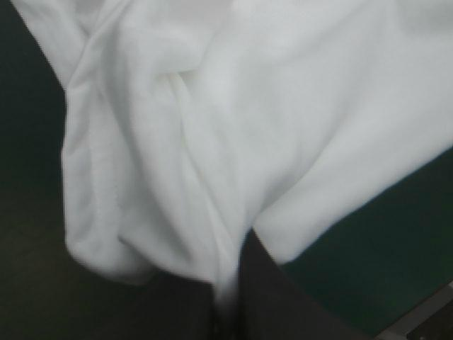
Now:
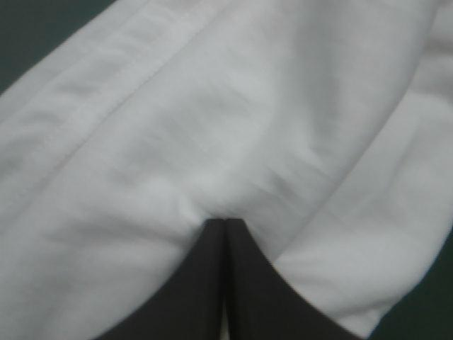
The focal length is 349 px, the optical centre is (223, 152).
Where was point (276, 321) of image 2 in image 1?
on the gripper
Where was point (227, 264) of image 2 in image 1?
on the gripper
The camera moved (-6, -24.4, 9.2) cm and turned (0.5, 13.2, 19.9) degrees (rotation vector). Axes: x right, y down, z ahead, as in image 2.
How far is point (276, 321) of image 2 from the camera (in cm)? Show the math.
Same point in image 1: it moves with the camera, so can't triangulate
Depth ≈ 6.4 cm
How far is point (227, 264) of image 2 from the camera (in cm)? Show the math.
Same point in image 1: it moves with the camera, so can't triangulate
Depth ≈ 9.8 cm
